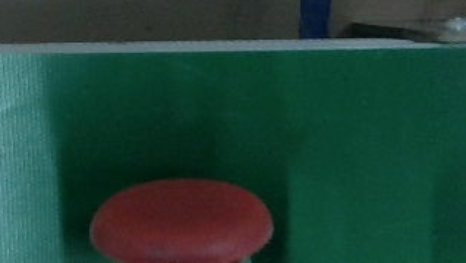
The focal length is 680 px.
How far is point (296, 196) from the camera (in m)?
0.169
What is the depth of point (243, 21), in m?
0.233
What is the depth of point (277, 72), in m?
0.166
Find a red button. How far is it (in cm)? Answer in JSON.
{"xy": [189, 228], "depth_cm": 14.8}
